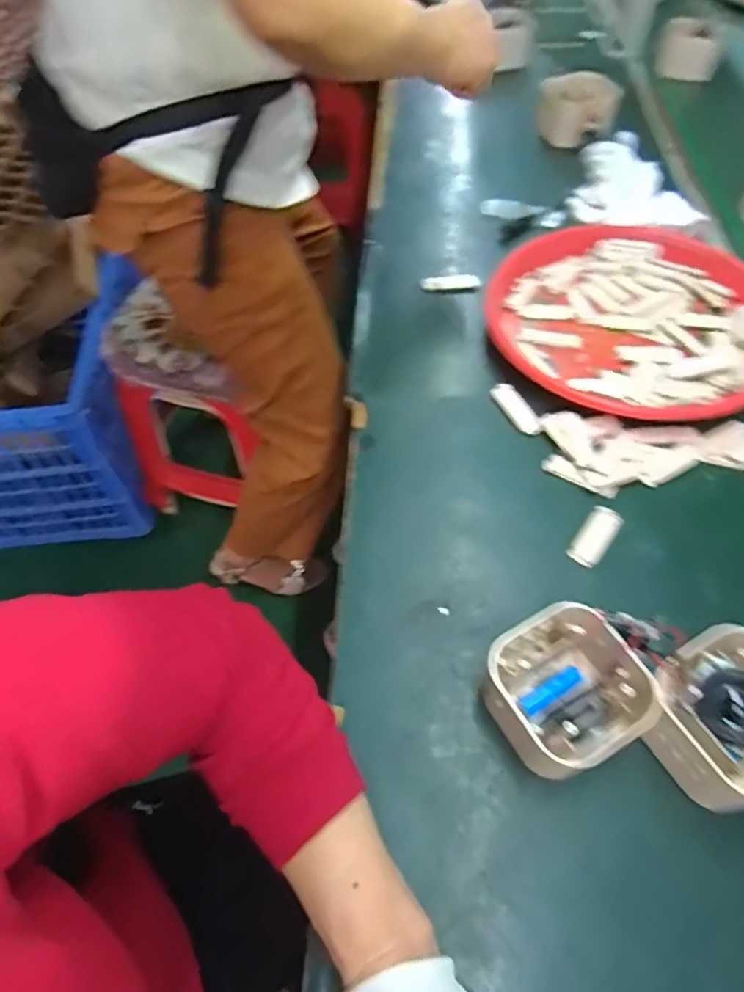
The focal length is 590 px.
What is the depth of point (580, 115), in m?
0.81
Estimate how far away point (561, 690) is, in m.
0.36
